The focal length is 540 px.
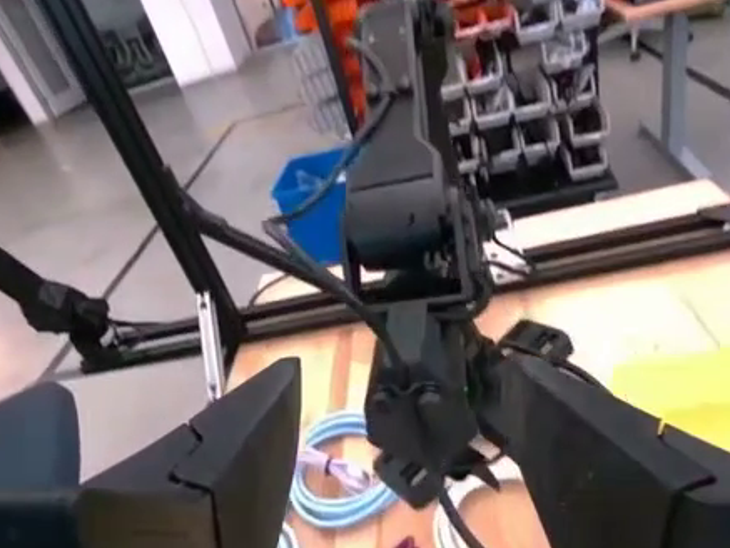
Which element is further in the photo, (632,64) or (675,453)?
(632,64)

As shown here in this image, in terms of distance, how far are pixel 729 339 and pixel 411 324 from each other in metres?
0.46

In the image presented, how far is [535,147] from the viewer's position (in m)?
2.27

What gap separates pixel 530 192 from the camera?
2.37 metres

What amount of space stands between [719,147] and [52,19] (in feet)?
9.15

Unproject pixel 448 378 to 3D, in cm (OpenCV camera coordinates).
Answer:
(4.5, 5.7, 29.4)

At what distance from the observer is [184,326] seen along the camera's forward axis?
2.849 feet

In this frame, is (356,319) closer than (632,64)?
Yes

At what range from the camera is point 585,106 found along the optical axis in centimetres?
217.3

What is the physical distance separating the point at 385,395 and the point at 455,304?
6.8 centimetres

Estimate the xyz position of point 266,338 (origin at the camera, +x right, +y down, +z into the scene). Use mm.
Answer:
(-150, 98, 814)

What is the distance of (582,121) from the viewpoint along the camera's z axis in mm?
2249

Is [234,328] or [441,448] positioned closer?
[441,448]

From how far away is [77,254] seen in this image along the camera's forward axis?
3.44 m

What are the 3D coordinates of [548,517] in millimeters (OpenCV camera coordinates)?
(30, 39, 87)

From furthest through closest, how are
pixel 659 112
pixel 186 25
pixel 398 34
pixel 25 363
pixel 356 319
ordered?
pixel 186 25 > pixel 659 112 > pixel 25 363 > pixel 356 319 > pixel 398 34

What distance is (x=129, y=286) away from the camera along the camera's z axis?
9.425 ft

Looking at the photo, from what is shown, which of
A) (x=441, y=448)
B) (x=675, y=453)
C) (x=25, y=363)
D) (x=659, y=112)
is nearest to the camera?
(x=675, y=453)

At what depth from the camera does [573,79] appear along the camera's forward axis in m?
2.13

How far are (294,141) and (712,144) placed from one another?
2696 millimetres

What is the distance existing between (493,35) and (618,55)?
2.11 meters

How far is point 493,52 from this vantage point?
2125 millimetres

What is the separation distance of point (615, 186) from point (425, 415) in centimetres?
224.3
